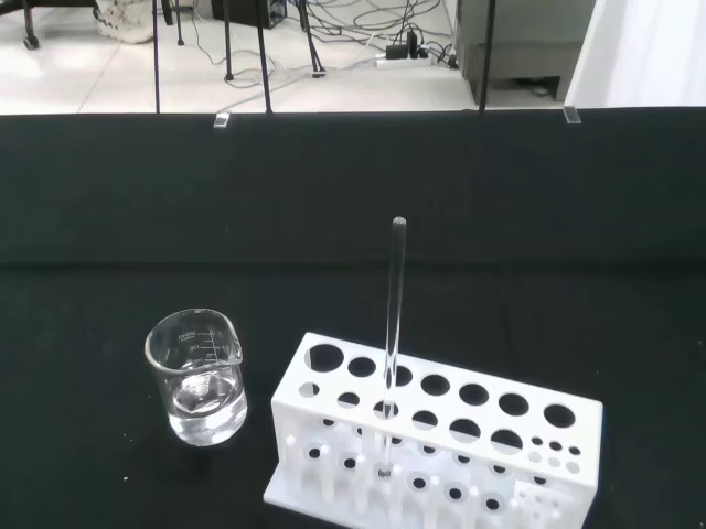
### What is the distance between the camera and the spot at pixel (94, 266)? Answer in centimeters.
Somewhere near 72.9 centimeters.

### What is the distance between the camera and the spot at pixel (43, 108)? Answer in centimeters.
Somewhere near 246.8 centimeters.

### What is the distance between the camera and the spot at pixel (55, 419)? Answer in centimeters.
Somewhere near 58.2 centimeters.

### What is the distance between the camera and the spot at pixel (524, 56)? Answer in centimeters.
Somewhere near 234.2 centimeters.

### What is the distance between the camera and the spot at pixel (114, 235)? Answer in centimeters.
Somewhere near 76.9 centimeters.

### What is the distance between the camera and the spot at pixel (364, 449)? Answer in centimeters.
Somewhere near 49.2 centimeters.

